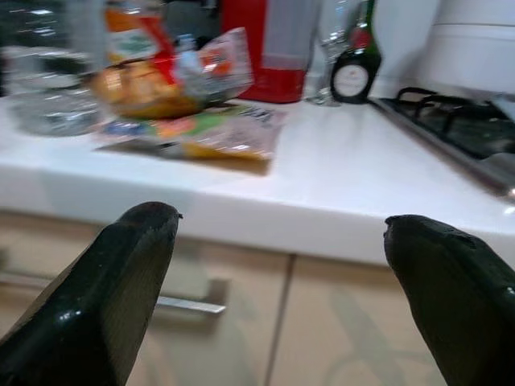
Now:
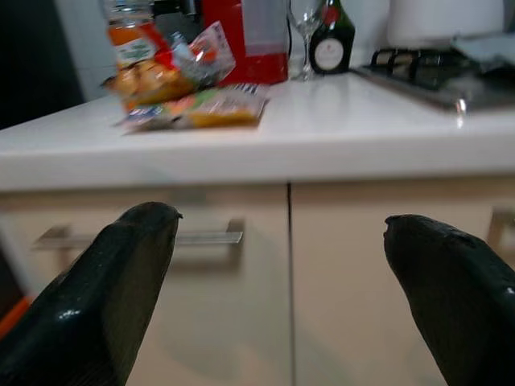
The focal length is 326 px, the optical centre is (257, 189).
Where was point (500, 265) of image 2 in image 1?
on the gripper
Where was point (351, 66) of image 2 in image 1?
[370, 96]
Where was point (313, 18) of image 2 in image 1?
[341, 39]
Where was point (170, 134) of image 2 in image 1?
[155, 162]
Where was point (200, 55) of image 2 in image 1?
[211, 67]
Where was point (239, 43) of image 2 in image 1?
[256, 52]
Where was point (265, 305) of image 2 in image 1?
[235, 376]
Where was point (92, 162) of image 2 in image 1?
[44, 184]
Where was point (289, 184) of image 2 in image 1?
[294, 255]
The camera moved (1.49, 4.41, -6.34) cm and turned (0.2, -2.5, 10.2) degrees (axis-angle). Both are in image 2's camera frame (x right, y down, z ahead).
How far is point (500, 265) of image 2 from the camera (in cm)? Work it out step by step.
Match in image 1: it moves with the camera, so can't triangulate
Depth ≈ 6.6 cm
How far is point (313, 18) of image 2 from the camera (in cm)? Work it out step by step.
Match in image 1: (341, 39)
Lens distortion: small
With the camera's turn undone = (341, 39) rotated by (-0.2, 2.5, -10.2) degrees = (328, 25)
Shift in x = 328 − 313 = 15 px
Pixels from centre = 328 − 257 = 71 px
Depth = (focal length × move right − pixels from centre × move ahead) ÷ shift = (326 × 1.49 − 71 × (-6.34)) ÷ 15 = (485.74 − (-450.14)) ÷ 15 = 935.88 ÷ 15 = 62.4 cm
